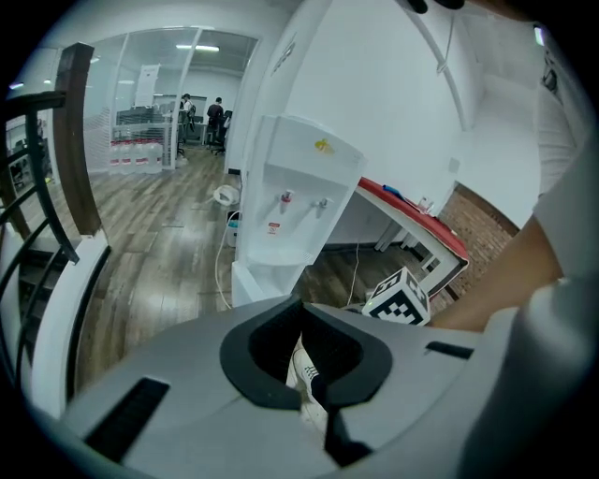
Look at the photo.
Input: I'd like the distance from the camera to the red-topped table at <412, 210>.
Output: The red-topped table at <412, 210> sits about 486 millimeters away.
Input: How far is point <265, 120> from where the picture was taken?
Output: 215 millimeters or so.
Input: Work out how far point <265, 120> is from the red-topped table at <412, 210>.
Output: Around 603 millimeters, point to point.
